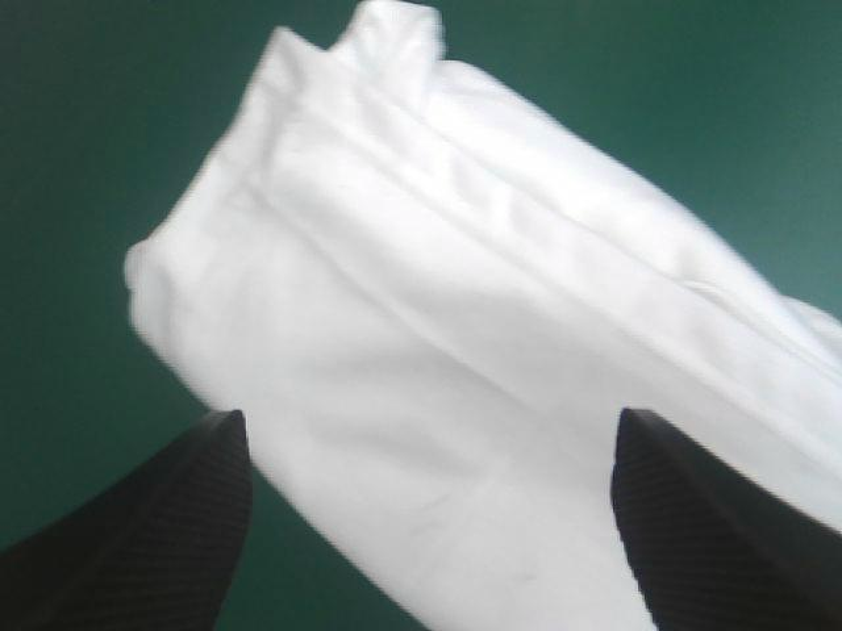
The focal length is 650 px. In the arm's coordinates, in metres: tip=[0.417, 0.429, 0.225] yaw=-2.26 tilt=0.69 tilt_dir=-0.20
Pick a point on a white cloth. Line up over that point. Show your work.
White cloth: pixel (430, 292)
Where the gripper would land: (545, 448)
Offset right in the image ≈ -0.043 m
Offset up in the image ≈ 0.058 m
Image right, in the arm's axes = (cos(yaw), sin(yaw)) = (cos(-2.26), sin(-2.26)) = (-0.636, -0.772)
Image up, in the arm's axes = (-sin(yaw), cos(yaw)) = (0.772, -0.636)
Move = offset right · image right + offset up · image up = -0.043 · (-0.636, -0.772) + 0.058 · (0.772, -0.636) = (0.072, -0.004) m
Goal = tip + move = (0.417, 0.429) + (0.072, -0.004) = (0.489, 0.425) m
Distance to move = √(0.072² + (-0.004)²) = 0.072 m
Lined up already (within 0.02 m)? 0.072 ≥ 0.02, so no
